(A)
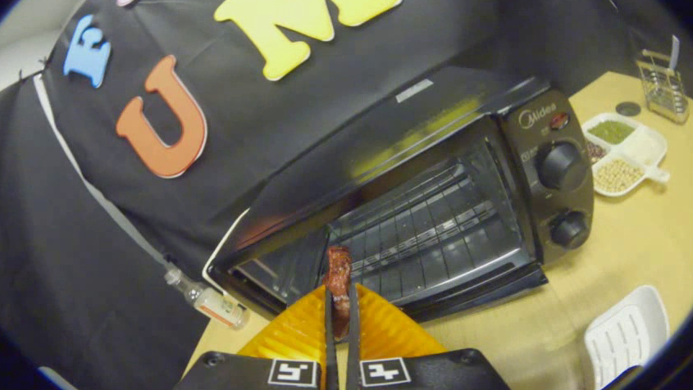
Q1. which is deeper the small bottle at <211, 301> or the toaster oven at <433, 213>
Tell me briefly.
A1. Farther: the small bottle

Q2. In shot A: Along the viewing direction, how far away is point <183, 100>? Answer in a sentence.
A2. I'd say 0.495 meters.

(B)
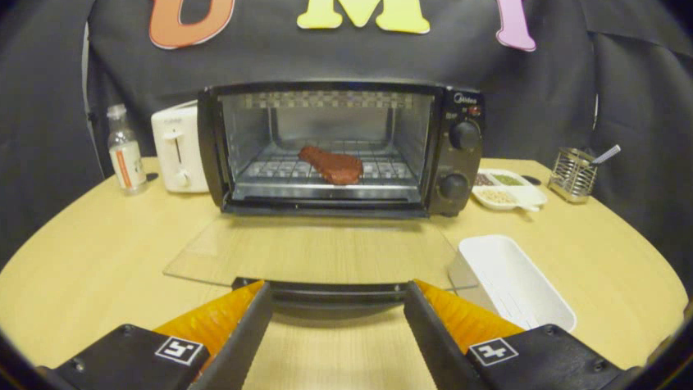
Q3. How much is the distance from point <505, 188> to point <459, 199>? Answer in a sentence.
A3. My estimate is 0.169 meters.

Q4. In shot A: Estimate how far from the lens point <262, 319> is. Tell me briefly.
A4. About 0.423 meters.

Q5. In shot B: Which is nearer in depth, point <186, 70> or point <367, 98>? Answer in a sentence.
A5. The nearer one is point <367, 98>.

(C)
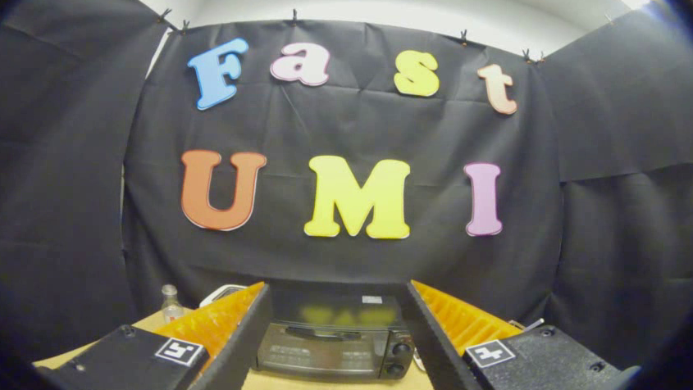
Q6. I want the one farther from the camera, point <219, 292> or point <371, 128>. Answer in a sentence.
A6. That's point <371, 128>.

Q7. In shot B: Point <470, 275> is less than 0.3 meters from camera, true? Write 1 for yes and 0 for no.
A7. 1

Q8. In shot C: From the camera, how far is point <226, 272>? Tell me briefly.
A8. Approximately 0.779 meters.

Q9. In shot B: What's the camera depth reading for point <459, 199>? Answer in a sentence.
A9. The depth is 0.318 meters.

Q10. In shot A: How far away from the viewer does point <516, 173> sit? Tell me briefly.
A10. Estimated at 0.143 meters.

